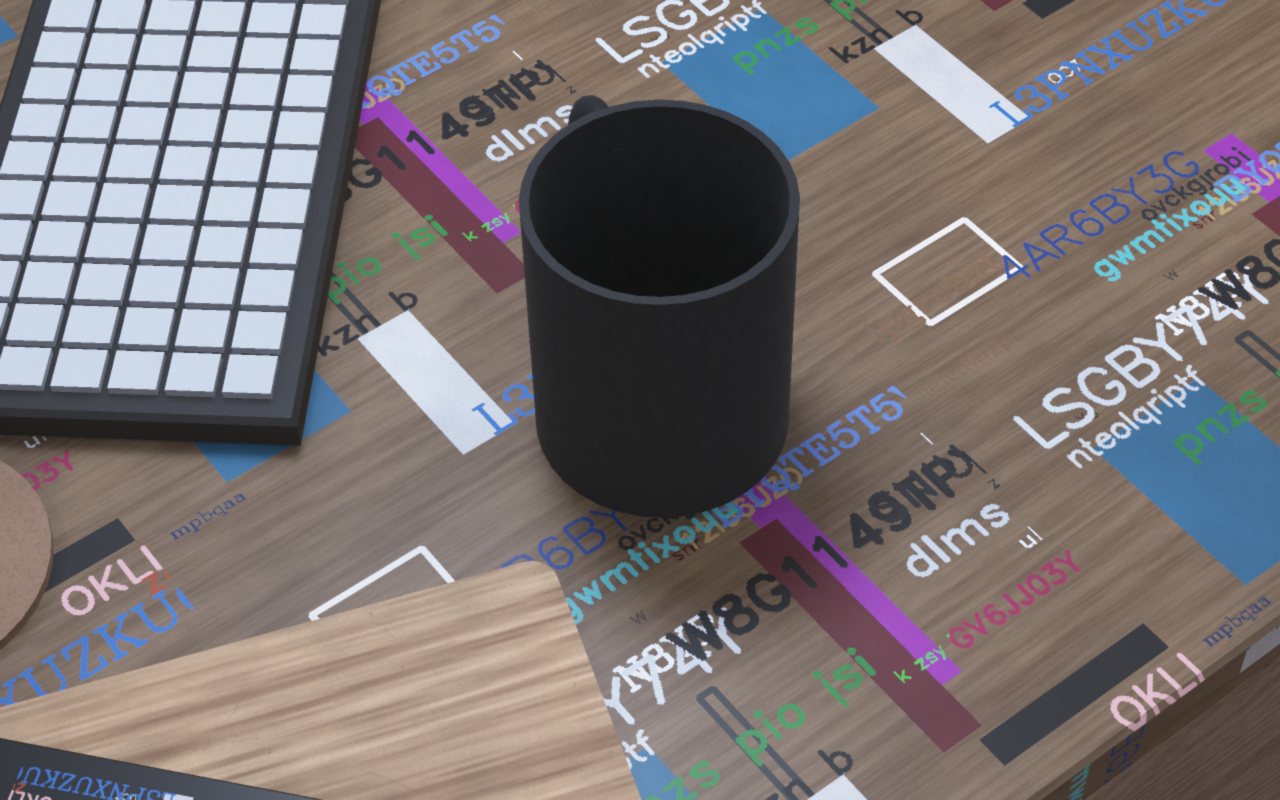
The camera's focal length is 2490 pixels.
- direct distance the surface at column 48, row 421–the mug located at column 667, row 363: 21.7 cm
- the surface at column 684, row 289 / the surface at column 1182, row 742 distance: 106.4 cm
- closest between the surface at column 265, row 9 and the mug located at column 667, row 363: the mug located at column 667, row 363
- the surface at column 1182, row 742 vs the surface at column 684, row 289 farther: the surface at column 1182, row 742
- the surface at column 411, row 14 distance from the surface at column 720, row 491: 26.1 cm
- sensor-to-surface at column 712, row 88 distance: 92.4 cm
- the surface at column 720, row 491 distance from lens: 79.8 cm
